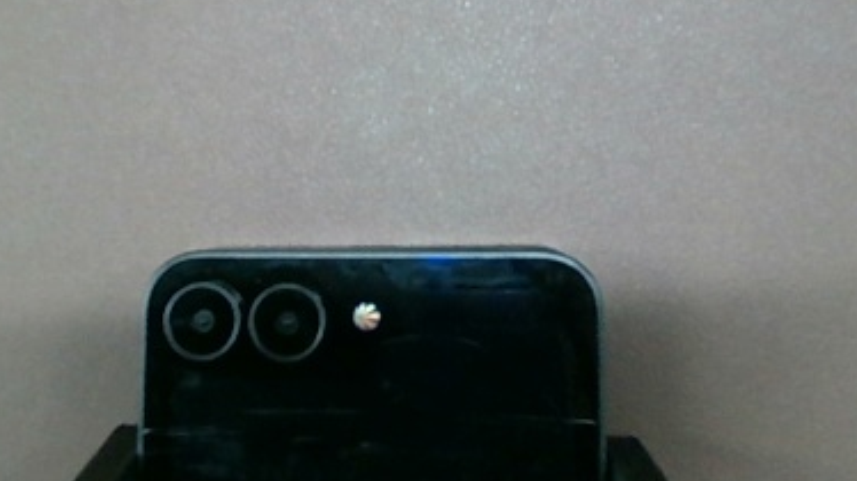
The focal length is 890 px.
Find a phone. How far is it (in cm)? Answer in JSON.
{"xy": [374, 447], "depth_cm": 12.7}
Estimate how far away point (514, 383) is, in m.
0.128
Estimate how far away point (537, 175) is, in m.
0.150
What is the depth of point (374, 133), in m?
0.151
